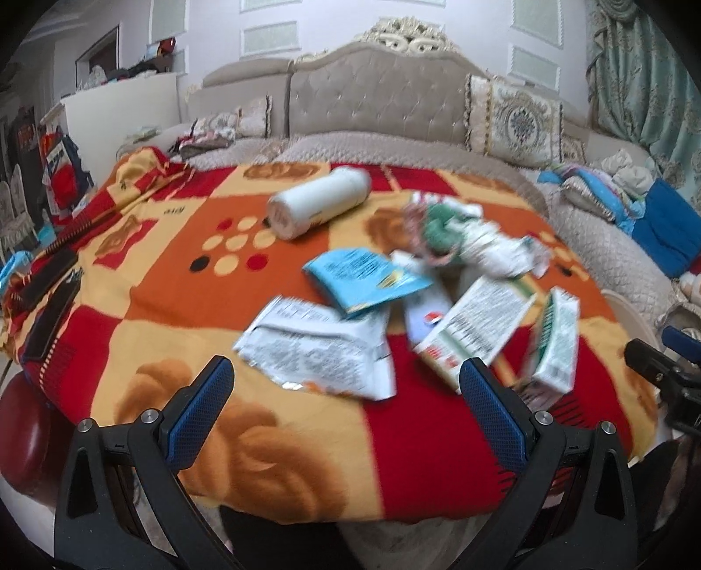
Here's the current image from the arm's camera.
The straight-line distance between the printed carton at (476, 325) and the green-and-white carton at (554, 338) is 7.3 cm.
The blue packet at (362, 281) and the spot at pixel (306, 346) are 8.2 cm apart.
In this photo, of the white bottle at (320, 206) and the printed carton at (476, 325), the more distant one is the white bottle.
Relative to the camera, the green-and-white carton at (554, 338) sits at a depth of 16.5 cm.
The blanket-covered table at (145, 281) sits 28.5 cm from the camera.
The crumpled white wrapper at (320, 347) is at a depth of 19.3 cm.
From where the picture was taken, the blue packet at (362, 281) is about 24.5 cm away.
